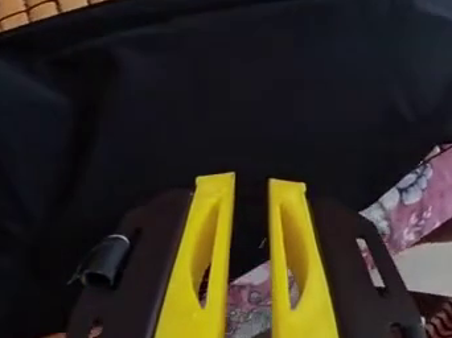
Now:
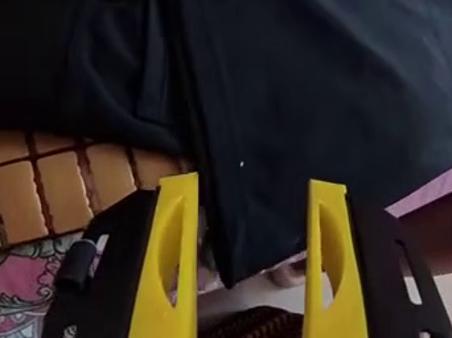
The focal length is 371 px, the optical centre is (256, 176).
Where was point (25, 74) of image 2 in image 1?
[162, 162]
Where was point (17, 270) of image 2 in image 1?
hidden
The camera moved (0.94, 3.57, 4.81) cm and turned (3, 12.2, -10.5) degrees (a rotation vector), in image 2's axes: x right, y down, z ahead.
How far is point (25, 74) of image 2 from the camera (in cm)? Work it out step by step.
Same point in image 1: (162, 162)
Lens distortion: too large to triangulate
Estimated depth ≈ 14.9 cm
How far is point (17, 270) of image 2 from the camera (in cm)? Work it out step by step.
Same point in image 1: hidden, so can't triangulate
Estimated depth ≈ 15.5 cm
